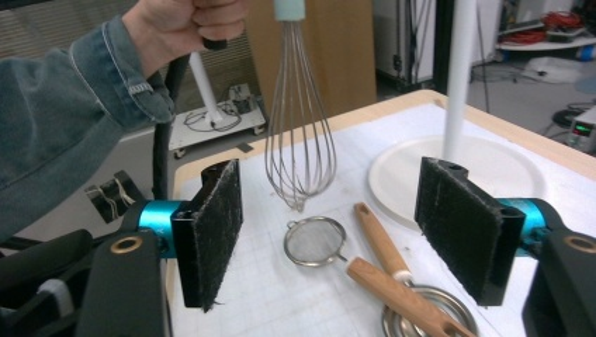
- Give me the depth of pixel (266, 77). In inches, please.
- Maybe 73.6 inches.
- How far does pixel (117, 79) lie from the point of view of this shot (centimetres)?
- I'd say 30.3 centimetres.
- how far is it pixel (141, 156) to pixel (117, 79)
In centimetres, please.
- The distance is about 229.1 centimetres.
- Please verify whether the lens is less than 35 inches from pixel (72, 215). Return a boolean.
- False
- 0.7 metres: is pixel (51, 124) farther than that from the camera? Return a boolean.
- False
